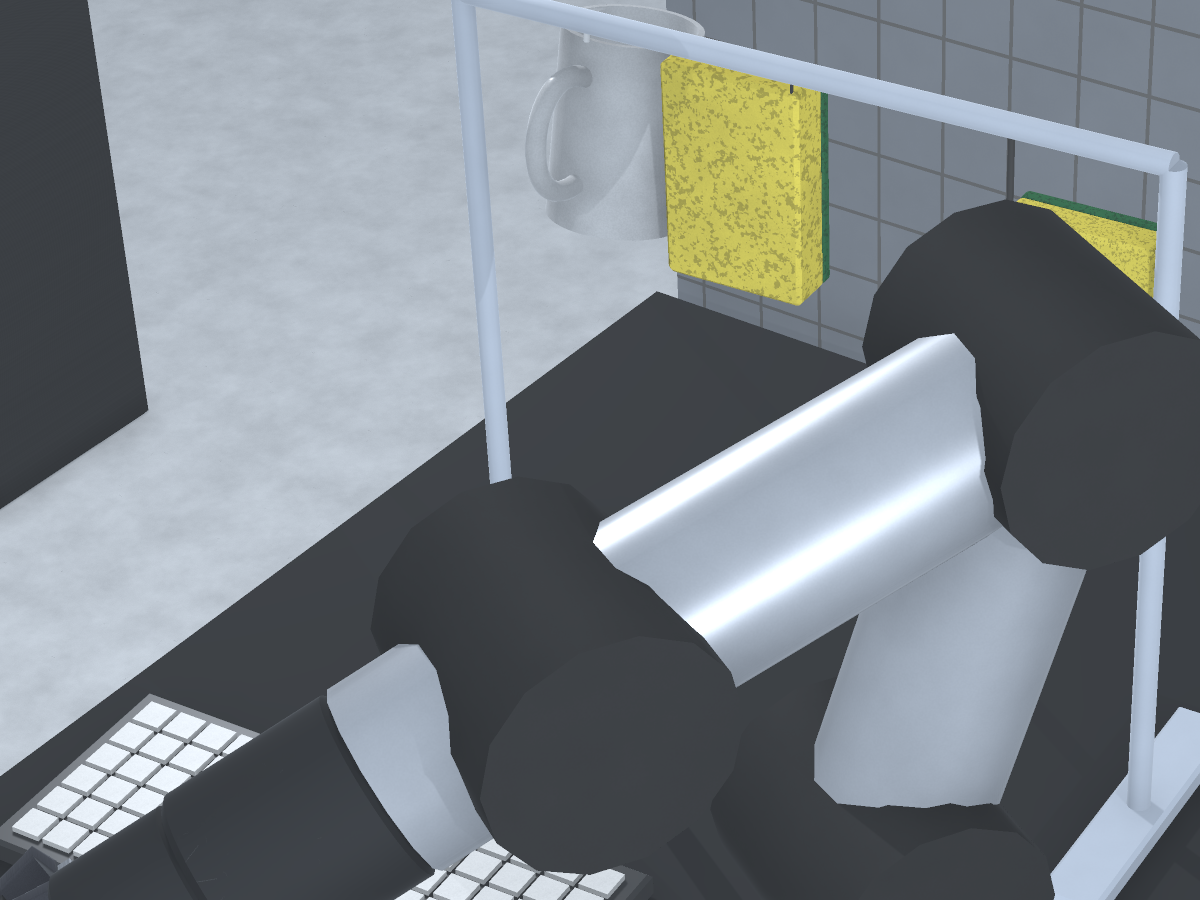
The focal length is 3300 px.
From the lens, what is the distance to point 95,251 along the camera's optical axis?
342.0 cm

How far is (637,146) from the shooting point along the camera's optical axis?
1.552 metres

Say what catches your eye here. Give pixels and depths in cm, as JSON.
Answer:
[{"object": "sponge", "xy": [745, 180], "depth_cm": 152.5}]

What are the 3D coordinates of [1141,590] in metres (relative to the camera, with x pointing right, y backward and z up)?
(0.249, -1.513, -0.064)

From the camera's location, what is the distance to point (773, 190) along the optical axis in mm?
1519

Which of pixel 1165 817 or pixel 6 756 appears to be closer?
pixel 1165 817

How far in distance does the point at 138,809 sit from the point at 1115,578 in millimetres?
533

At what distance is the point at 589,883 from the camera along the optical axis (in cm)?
155.1

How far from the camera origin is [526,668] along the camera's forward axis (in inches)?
42.63

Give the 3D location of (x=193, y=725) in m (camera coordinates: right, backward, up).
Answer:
(-0.205, -1.665, -0.139)

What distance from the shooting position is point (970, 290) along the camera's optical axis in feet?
3.879

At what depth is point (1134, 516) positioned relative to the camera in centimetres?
118.2

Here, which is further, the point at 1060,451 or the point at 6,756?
the point at 6,756

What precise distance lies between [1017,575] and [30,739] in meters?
2.043

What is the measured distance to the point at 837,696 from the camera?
1259 millimetres

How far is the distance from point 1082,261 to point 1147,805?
0.472 meters

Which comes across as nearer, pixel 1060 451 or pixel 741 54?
pixel 1060 451

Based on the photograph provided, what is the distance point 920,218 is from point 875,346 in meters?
0.710
